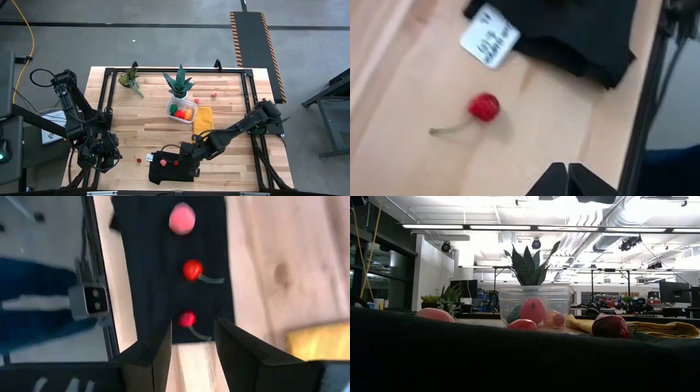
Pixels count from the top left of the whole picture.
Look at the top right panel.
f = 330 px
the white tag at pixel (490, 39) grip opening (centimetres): 3.9
